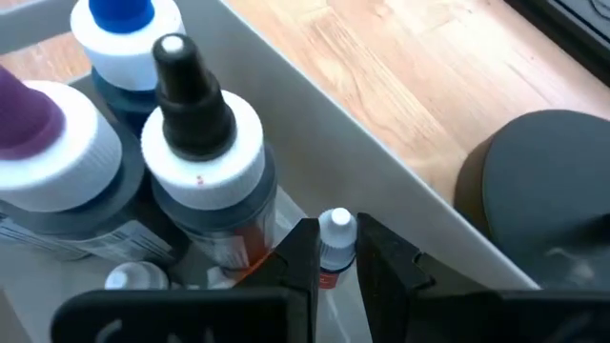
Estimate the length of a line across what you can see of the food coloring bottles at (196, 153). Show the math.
Real size: about 2.6 cm
Edge pixels: (149, 167), (262, 136)
Size in the image = sqrt((262 - 149)^2 + (167 - 136)^2) = 117 px
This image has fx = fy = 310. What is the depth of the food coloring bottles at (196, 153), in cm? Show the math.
Depth = focal length * real size / size in the image = 310 * 2.6 / 117 = 6.9 cm
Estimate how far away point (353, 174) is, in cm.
12.0
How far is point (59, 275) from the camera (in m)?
0.139
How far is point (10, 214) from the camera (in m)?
0.086
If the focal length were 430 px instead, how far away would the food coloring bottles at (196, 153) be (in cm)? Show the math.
Depth = focal length * real size / size in the image = 430 * 2.6 / 117 = 9.6 cm
